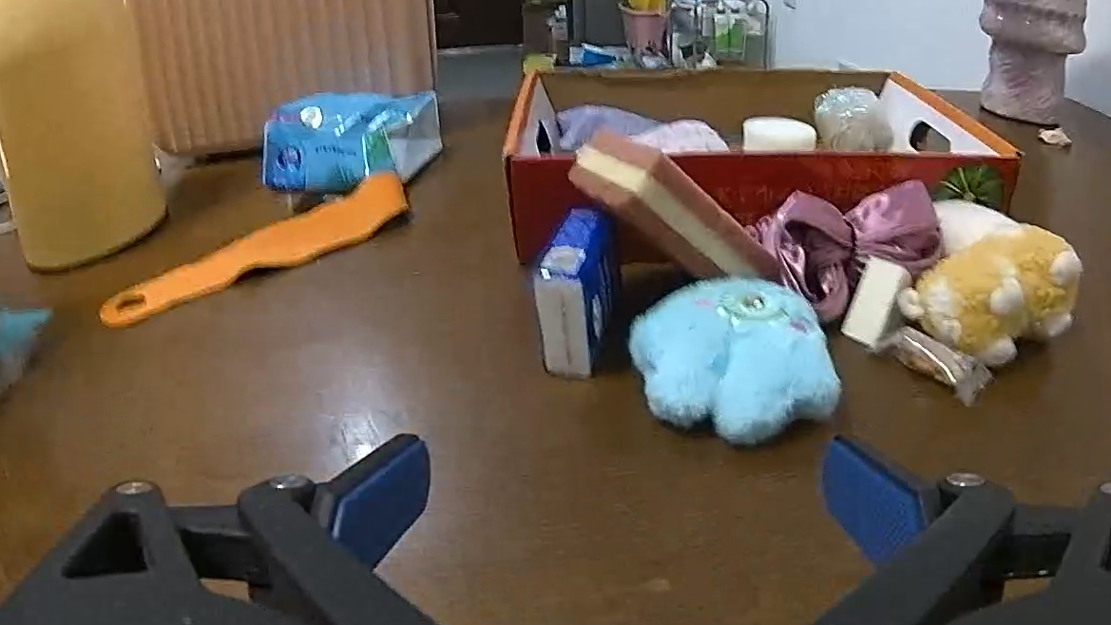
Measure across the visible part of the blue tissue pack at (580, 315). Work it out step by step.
Actual span ≈ 8.3 cm
Opposite edges: (567, 213), (588, 378)
Apparent span = √((588 − 567)² + (378 − 213)²) = 166 px
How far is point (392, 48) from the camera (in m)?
0.594
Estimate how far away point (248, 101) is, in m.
0.584
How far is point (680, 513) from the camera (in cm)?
25.3
